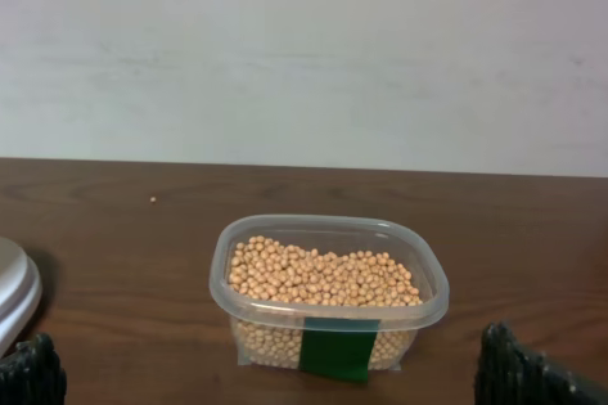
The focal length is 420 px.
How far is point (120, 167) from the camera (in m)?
0.604
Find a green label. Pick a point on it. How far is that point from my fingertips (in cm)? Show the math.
Where the fingertips would meet: pixel (260, 382), depth ≈ 9.5 cm
Green label: pixel (334, 355), depth ≈ 27.8 cm
Forward = object depth - fingertip depth = 27.8 - 9.5 = 18.3 cm
Right of the fingertips ≈ 4.9 cm
Down from the fingertips ≈ 4.9 cm
Straight-line distance = √(forward² + right² + down²) = √(18.3² + 4.9² + 4.9²) = 19.6 cm
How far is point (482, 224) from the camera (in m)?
0.482
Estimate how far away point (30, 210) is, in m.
0.494
